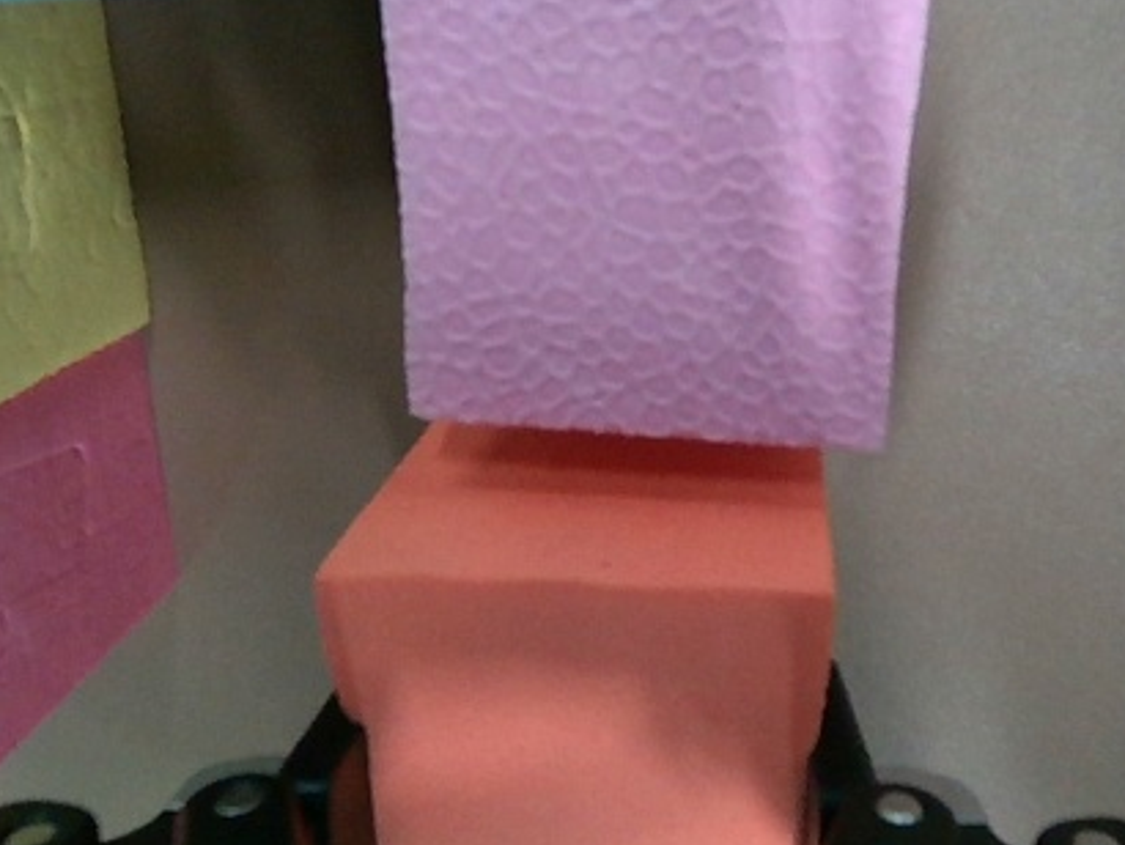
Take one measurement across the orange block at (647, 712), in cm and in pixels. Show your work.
True size ≈ 5.9 cm
Opposite edges: (338, 689), (817, 726)
Size in pixels = √((817 − 338)² + (726 − 689)²) = 480 px
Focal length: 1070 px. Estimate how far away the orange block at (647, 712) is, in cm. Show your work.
Distance from the camera = focal length × true size ÷ size in pixels = 1070 × 5.9 ÷ 480 = 13.2 cm
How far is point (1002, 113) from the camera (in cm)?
17.0
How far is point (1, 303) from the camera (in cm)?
16.4
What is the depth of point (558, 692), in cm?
12.9
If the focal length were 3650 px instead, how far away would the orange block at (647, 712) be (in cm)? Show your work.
Distance from the camera = focal length × true size ÷ size in pixels = 3650 × 5.9 ÷ 480 = 44.9 cm
